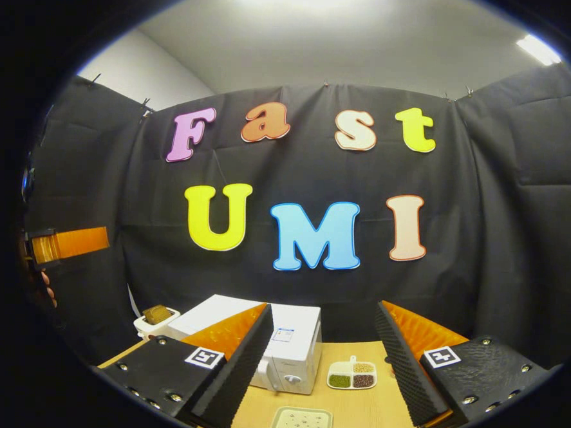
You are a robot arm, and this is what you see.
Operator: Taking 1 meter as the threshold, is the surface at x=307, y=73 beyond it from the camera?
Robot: Yes.
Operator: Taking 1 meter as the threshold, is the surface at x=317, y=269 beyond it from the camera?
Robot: No.
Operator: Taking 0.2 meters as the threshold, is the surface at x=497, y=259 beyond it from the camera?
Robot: Yes.
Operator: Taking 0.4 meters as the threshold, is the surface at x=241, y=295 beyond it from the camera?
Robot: Yes.
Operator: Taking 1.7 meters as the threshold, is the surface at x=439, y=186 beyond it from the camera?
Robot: No.
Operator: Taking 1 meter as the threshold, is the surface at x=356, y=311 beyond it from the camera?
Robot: No.
